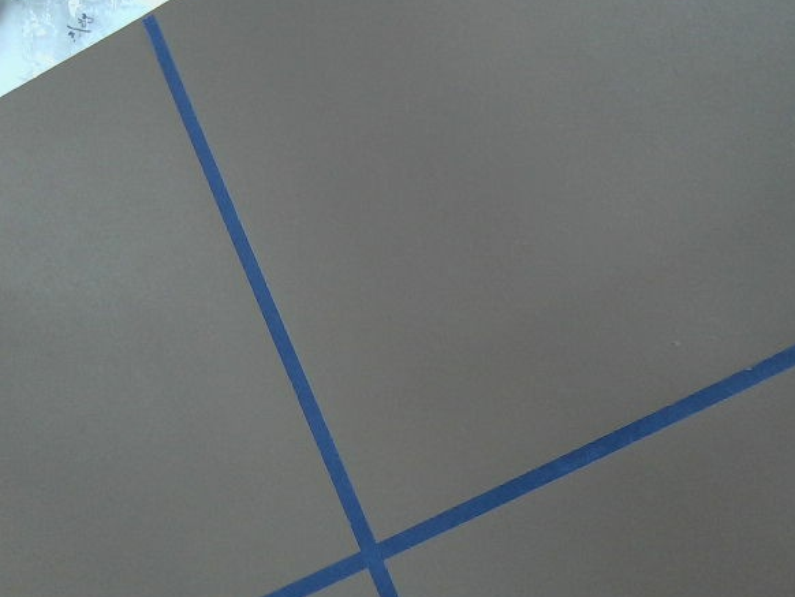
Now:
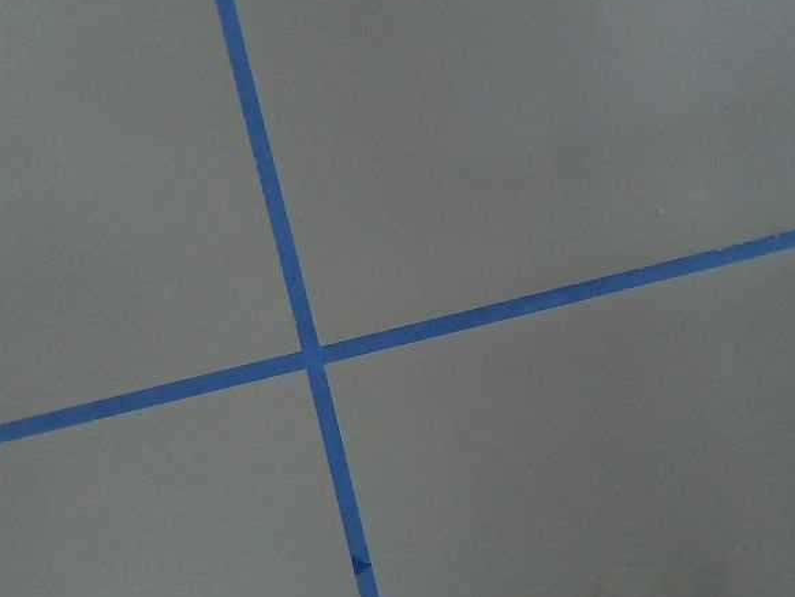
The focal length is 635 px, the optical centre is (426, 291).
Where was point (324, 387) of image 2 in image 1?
[387, 583]
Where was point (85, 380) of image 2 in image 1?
out of view
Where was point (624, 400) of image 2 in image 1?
[691, 545]
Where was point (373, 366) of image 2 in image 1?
[430, 554]
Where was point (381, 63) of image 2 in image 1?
[381, 267]
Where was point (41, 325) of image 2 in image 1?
[132, 568]
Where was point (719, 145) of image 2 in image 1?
[719, 265]
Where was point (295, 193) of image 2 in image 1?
[328, 401]
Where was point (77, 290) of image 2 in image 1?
[156, 529]
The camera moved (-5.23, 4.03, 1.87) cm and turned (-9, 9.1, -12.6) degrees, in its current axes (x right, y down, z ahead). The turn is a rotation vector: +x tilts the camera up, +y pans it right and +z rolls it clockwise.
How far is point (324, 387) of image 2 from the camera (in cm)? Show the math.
In image 1: (387, 583)
Lens distortion: small
With the camera's turn undone = (387, 583) rotated by (9, -9.1, 12.6) degrees = (239, 451)
Shift in x = 239 - 324 = -85 px
Pixels from centre = 239 - 426 = -187 px
Depth = (focal length * move right - pixels from centre * move ahead) / shift = (635 * (-5.23) - (-187) * 1.87) / (-85) = (-3321.05 - (-349.69)) / (-85) = -2971.36 / (-85) = 35.0 cm
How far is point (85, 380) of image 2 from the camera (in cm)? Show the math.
In image 1: out of view, so can't triangulate
Depth: about 34.7 cm
